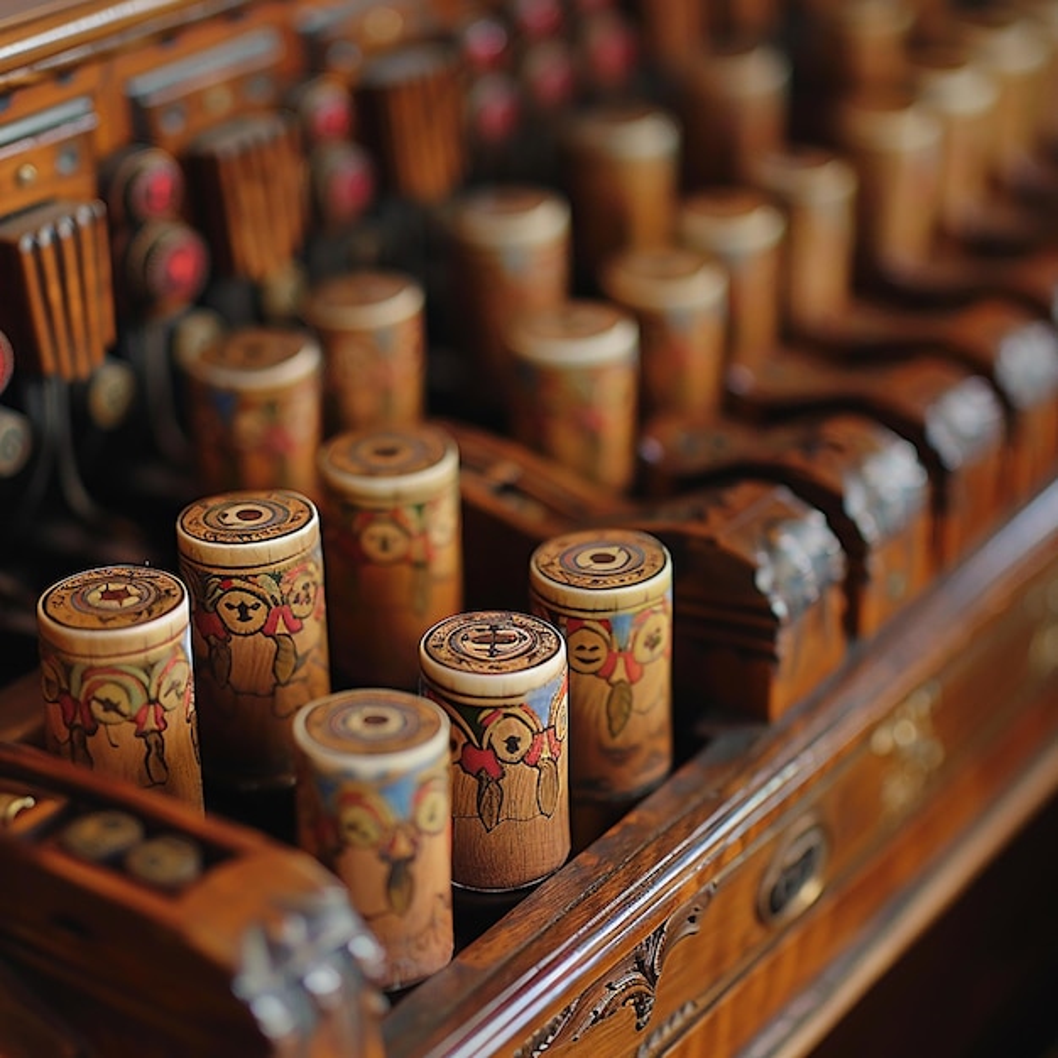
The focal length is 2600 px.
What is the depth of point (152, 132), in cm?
60.5
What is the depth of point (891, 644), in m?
0.627
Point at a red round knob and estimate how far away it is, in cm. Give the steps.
Pixel: (168, 264)
Opposite edges: (156, 223), (181, 305)
Apparent size = √((181 - 156)² + (305 - 223)²) = 86 px
Physical size ≈ 2.0 cm
Distance = focal length · physical size / apparent size = 2600 · 2.0 / 86 = 60.5 cm
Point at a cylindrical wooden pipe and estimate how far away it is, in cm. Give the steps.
Pixel: (382, 817)
Opposite edges: (352, 692), (419, 979)
Apparent size = √((419 - 352)² + (979 - 692)²) = 295 px
Physical size ≈ 5.7 cm
Distance = focal length · physical size / apparent size = 2600 · 5.7 / 295 = 50.2 cm
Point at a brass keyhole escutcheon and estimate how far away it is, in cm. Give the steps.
Pixel: (795, 872)
Opposite edges: (769, 925), (817, 820)
Apparent size = √((817 - 769)² + (925 - 820)²) = 115 px
Physical size ≈ 2.6 cm
Distance = focal length · physical size / apparent size = 2600 · 2.6 / 115 = 58.8 cm
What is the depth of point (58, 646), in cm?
50.7
